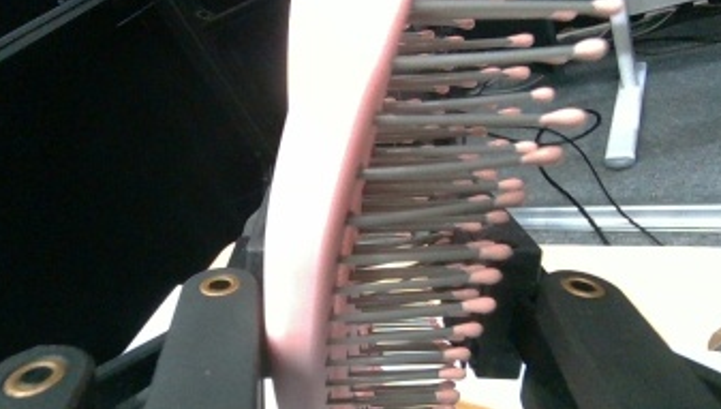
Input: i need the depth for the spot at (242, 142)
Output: The distance between the lens and the spot at (242, 142) is 152 cm.
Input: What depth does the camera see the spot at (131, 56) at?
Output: Along the camera's viewing axis, the spot at (131, 56) is 119 cm out.
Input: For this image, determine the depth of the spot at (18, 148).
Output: The distance between the lens and the spot at (18, 148) is 99 cm.
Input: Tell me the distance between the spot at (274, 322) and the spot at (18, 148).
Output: A string stretched from the spot at (274, 322) to the spot at (18, 148) would measure 120 cm.
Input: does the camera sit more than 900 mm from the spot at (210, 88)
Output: Yes.
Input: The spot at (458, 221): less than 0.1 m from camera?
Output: Yes.
